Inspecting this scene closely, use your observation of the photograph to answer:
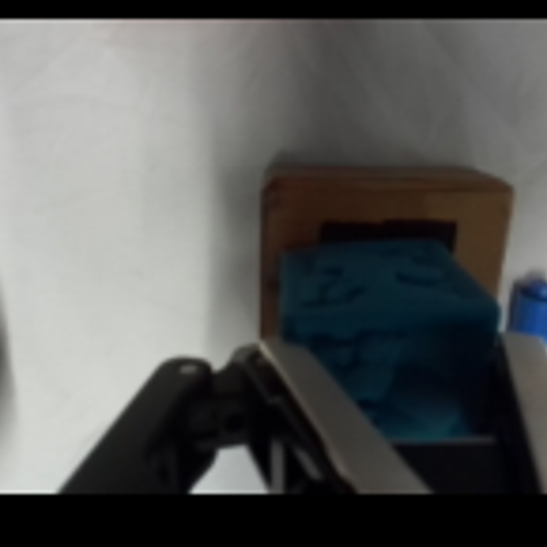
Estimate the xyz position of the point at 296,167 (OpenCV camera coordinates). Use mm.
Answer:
(9, -42, 181)

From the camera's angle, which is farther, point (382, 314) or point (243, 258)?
point (243, 258)

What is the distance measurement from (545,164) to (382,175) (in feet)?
0.244

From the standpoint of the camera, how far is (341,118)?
0.182m

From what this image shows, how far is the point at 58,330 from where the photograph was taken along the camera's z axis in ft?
0.709

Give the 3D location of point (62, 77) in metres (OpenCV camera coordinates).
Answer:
(-0.083, -0.078, 0.179)

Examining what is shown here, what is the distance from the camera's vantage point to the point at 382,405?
12.2cm

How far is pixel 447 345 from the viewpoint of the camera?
11.7 cm

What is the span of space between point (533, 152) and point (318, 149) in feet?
0.289

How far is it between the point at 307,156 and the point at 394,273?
77 mm

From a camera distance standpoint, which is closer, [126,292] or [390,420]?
[390,420]

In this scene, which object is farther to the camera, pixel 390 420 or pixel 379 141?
pixel 379 141

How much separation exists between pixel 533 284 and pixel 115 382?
20.0cm

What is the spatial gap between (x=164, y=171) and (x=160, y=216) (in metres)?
0.020

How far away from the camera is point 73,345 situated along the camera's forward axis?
0.717 feet

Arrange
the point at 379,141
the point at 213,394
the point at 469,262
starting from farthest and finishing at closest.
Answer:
1. the point at 379,141
2. the point at 469,262
3. the point at 213,394

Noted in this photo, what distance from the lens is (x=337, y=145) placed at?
18.5 centimetres

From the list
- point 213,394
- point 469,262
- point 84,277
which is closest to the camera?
point 213,394

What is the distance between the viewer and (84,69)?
7.00 inches

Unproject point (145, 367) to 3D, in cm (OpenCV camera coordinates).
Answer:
(-6.2, 4.5, 22.2)

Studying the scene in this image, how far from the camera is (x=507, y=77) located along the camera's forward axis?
0.176 metres

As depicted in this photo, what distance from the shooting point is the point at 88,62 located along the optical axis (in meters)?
0.177

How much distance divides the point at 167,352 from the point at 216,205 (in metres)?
0.076
